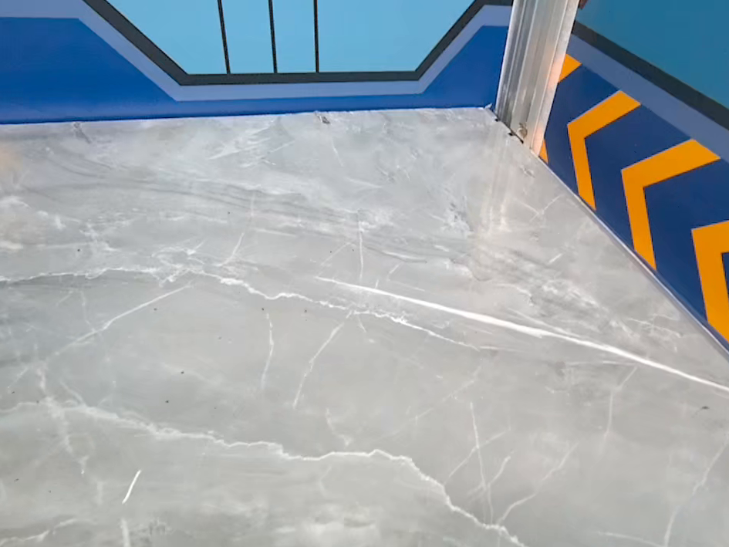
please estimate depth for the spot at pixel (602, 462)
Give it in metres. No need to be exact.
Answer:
approximately 0.20 m
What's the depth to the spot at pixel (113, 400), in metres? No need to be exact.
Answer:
approximately 0.22 m
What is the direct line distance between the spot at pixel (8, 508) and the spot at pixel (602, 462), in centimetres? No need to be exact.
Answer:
approximately 22 cm
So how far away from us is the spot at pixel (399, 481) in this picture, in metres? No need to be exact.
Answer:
approximately 0.19 m
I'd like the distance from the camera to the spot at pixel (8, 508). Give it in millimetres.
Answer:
approximately 187 mm
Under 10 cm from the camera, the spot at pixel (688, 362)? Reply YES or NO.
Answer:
NO
